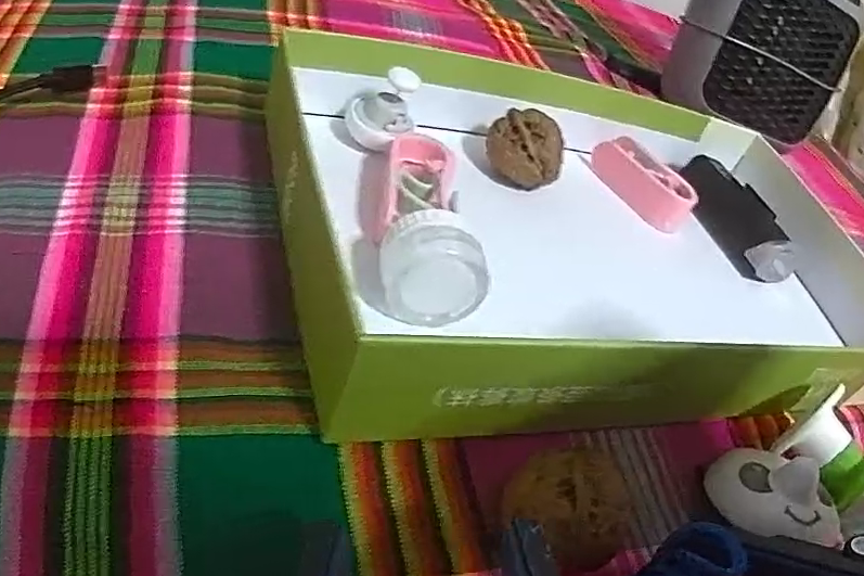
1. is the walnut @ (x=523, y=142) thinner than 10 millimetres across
No.
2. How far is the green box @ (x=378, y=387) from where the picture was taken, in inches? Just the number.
5.3
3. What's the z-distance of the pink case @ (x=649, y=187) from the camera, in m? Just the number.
0.254
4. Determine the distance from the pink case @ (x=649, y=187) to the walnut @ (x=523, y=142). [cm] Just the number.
6.3
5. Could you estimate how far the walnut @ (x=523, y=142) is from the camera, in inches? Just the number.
9.0
